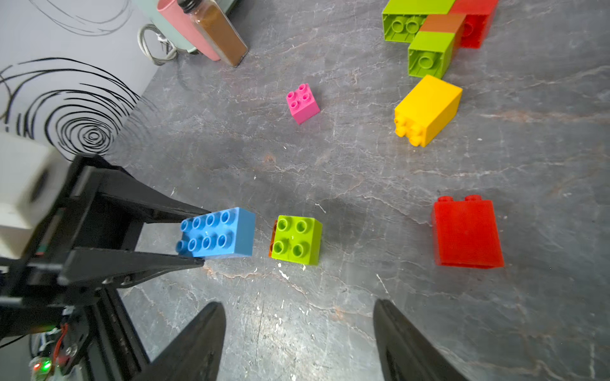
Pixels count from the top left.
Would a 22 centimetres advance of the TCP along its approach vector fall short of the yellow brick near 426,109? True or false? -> false
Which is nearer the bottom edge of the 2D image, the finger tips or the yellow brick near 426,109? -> the finger tips
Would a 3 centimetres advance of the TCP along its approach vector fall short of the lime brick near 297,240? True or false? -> true
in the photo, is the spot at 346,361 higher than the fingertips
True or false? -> false
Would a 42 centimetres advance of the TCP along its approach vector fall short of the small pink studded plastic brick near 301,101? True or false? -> false
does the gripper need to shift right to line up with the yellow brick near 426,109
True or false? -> true
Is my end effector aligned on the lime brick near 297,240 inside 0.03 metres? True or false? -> true
